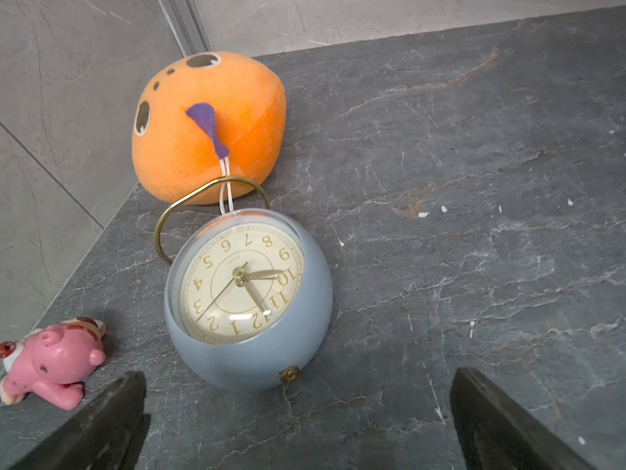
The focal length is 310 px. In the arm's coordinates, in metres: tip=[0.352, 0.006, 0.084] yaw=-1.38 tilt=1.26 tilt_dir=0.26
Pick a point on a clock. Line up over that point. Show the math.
Clock: at (247, 299)
Spot straight below the gripper: (331, 449)
Offset right in the image ≈ -0.030 m
Offset up in the image ≈ 0.049 m
Image right, in the arm's axes = (cos(yaw), sin(yaw)) = (cos(-1.38), sin(-1.38)) = (0.190, -0.982)
Image up, in the arm's axes = (-sin(yaw), cos(yaw)) = (0.982, 0.190)
Move = offset right × image right + offset up × image up = -0.030 × (0.190, -0.982) + 0.049 × (0.982, 0.190) = (0.042, 0.039) m
New position = tip + move = (0.352, 0.006) + (0.042, 0.039) = (0.394, 0.045) m
Length of the move = √(0.042² + 0.039²) = 0.057 m
Lined up before moving (within 0.02 m)? 0.057 ≥ 0.02, so no
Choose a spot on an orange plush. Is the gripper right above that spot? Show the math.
Orange plush: at (208, 124)
Spot straight below the gripper: (331, 449)
Offset right in the image ≈ -0.051 m
Offset up in the image ≈ 0.137 m
Image right, in the arm's axes = (cos(yaw), sin(yaw)) = (cos(-1.38), sin(-1.38)) = (0.190, -0.982)
Image up, in the arm's axes = (-sin(yaw), cos(yaw)) = (0.982, 0.190)
Move = offset right × image right + offset up × image up = -0.051 × (0.190, -0.982) + 0.137 × (0.982, 0.190) = (0.125, 0.076) m
New position = tip + move = (0.352, 0.006) + (0.125, 0.076) = (0.477, 0.082) m
Length of the move = √(0.125² + 0.076²) = 0.146 m
Lined up (within 0.02 m)? 0.146 ≥ 0.02, so no
